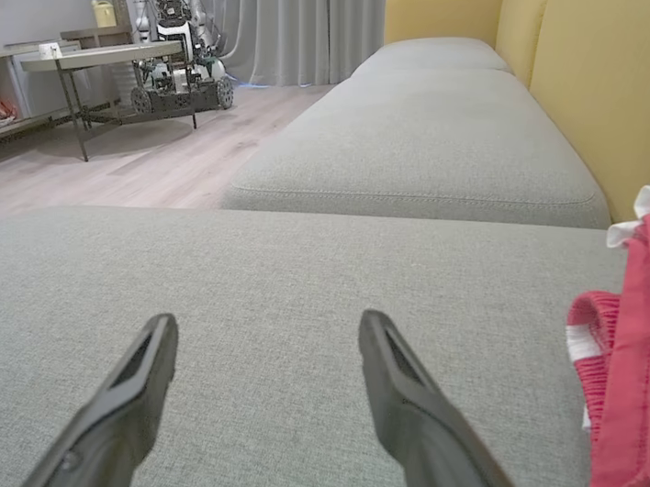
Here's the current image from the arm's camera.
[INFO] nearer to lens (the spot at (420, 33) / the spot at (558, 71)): The spot at (558, 71).
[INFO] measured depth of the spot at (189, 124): 98.9 inches.
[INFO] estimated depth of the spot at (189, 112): 97.7 inches.
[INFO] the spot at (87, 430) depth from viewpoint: 2.7 inches.
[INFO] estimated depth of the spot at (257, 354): 11.0 inches.
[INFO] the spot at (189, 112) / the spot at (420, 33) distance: 50.7 inches.
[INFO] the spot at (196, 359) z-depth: 10.8 inches.
